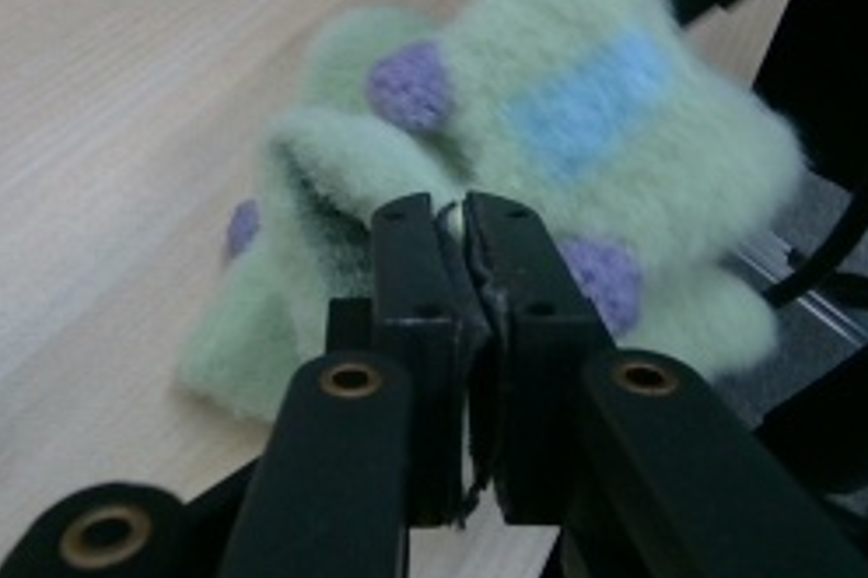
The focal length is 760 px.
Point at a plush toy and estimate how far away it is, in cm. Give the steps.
Location: (551, 106)
Endpoints: (260, 182), (789, 133)
Apparent size = sqrt((789 - 260)^2 + (182 - 133)^2) = 531 px
Physical size ≈ 9.0 cm
Depth = focal length * physical size / apparent size = 760 * 9.0 / 531 = 12.9 cm
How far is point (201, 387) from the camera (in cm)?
15.1
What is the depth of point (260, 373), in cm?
14.6
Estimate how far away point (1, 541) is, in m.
0.130
